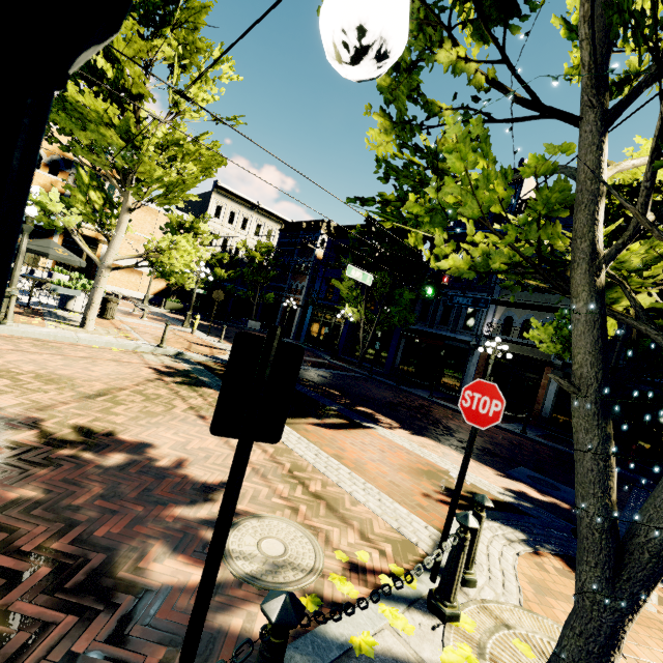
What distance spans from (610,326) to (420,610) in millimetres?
3487

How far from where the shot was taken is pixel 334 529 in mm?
3865

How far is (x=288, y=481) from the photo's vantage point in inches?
186

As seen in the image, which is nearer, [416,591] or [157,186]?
[416,591]

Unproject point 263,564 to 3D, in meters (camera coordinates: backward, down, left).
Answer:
(-3.05, 2.14, 0.62)

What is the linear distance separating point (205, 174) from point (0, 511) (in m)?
10.5

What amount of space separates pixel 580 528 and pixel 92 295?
40.8 ft

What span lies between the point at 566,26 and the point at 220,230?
36.2 metres

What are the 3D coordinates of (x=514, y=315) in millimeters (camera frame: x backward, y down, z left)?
(-18797, -910, -10368)

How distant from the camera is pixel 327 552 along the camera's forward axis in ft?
11.3

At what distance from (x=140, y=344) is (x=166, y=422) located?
19.7 feet

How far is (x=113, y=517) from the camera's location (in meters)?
3.13

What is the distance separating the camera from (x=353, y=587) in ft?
10.0

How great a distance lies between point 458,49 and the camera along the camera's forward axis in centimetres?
280

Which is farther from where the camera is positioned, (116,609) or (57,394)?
(57,394)

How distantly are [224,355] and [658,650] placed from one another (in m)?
12.6

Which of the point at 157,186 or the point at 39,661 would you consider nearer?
the point at 39,661

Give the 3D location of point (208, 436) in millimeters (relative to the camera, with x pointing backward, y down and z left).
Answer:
(-5461, 1732, 2022)

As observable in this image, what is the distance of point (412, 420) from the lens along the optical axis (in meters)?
11.0

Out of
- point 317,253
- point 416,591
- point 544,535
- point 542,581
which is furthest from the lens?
point 317,253

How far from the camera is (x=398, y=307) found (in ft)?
67.7

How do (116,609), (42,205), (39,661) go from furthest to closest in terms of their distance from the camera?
(42,205)
(116,609)
(39,661)

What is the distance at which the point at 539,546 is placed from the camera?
4.72m
